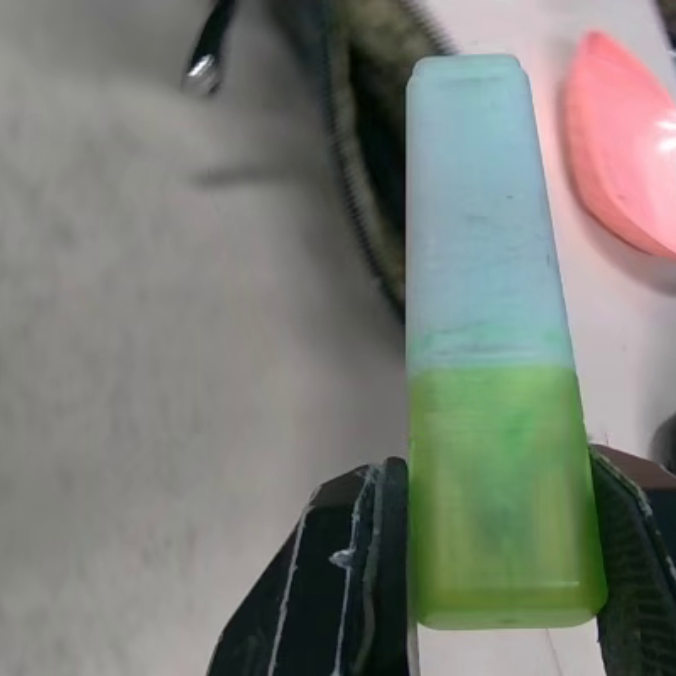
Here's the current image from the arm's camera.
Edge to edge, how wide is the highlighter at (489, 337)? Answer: 2.5cm
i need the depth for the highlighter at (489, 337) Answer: 10.0cm
